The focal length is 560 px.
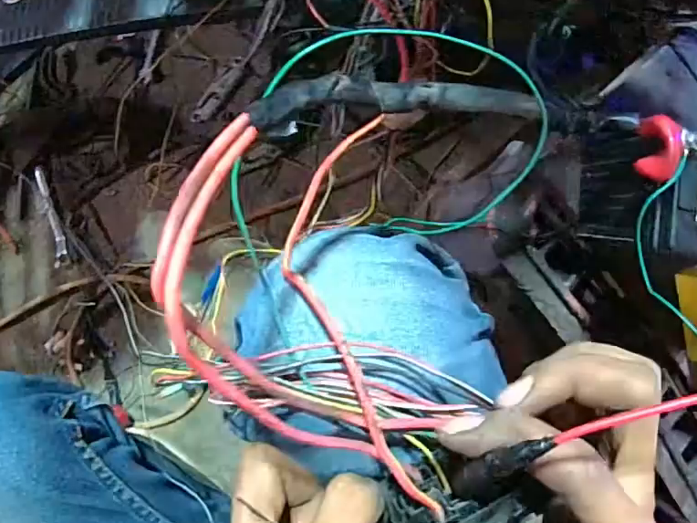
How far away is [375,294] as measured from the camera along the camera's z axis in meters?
0.22

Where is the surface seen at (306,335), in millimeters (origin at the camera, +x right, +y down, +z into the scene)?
(-16, 28, 208)

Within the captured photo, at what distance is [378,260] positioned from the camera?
227 mm

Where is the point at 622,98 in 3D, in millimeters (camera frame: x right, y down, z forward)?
(188, -117, 345)

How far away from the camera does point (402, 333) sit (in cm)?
21.1

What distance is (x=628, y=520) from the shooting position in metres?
0.16

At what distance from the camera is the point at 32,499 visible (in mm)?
239

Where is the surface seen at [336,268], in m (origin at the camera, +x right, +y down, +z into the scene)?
(-0.005, 0.003, 0.223)

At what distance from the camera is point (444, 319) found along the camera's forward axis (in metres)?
0.22

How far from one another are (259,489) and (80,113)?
536 millimetres

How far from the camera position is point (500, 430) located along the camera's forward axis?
0.16 metres

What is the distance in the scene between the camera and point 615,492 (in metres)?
0.16

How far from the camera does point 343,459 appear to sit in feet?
0.68
